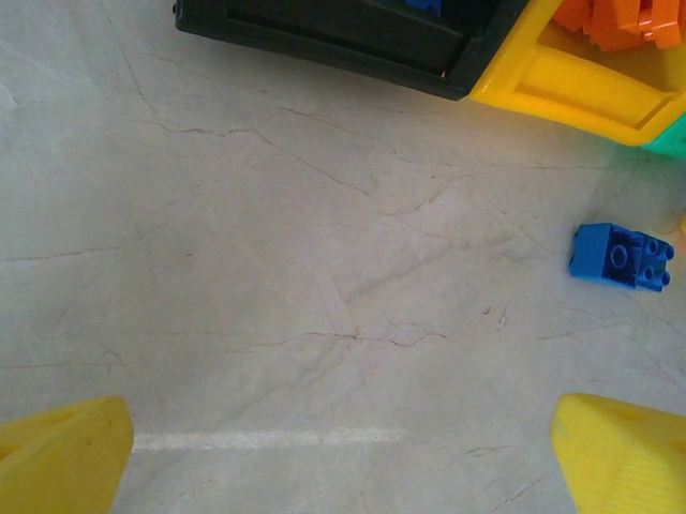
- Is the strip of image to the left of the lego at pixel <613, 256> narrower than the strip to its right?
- No
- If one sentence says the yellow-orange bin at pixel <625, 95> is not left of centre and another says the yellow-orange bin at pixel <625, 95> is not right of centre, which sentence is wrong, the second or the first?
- The second
